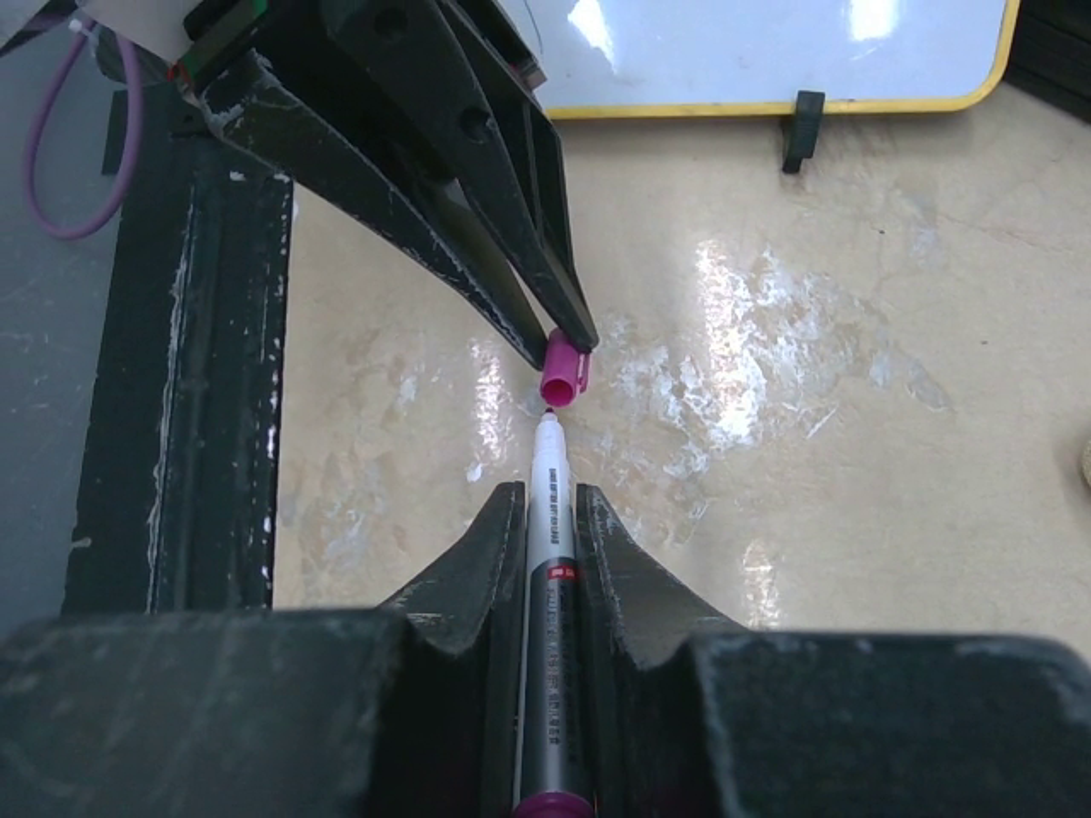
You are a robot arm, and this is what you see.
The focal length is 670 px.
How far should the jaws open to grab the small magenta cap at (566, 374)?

roughly 0.6 inches

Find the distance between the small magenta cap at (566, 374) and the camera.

roughly 7.9 inches

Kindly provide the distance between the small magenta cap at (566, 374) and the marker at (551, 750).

roughly 4.9 inches

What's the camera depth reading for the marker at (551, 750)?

roughly 3.5 inches

